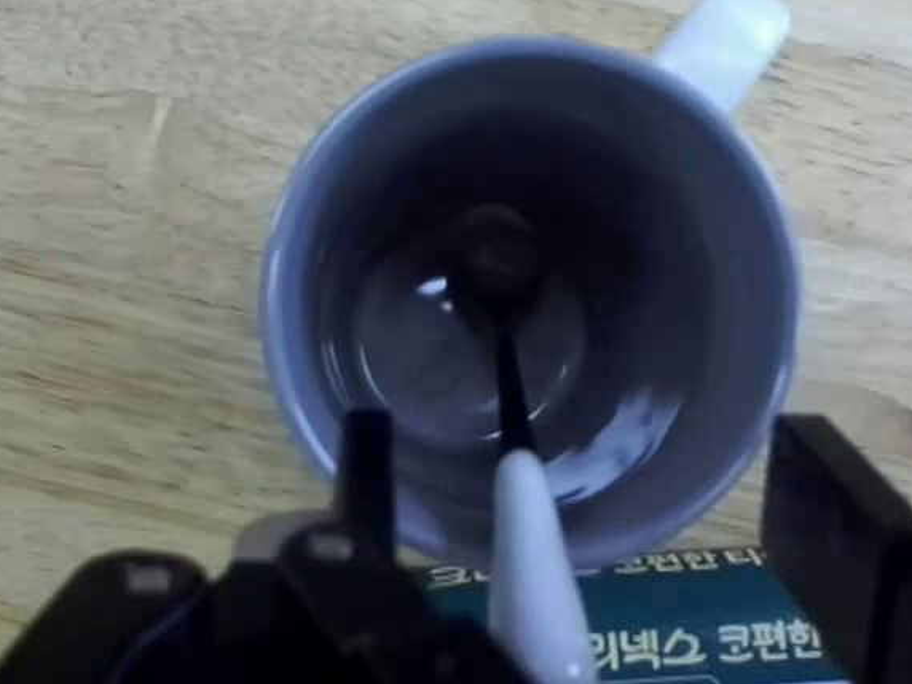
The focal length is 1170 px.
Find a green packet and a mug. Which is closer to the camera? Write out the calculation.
Green packet: pixel (708, 652), depth ≈ 27.4 cm
Mug: pixel (566, 129), depth ≈ 21.4 cm
Depths: 21.4 < 27.4
Closer: mug
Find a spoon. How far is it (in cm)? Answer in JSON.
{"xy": [538, 621], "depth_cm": 14.9}
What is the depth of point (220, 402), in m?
0.307
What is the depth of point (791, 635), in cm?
27.4
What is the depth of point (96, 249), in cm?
30.8
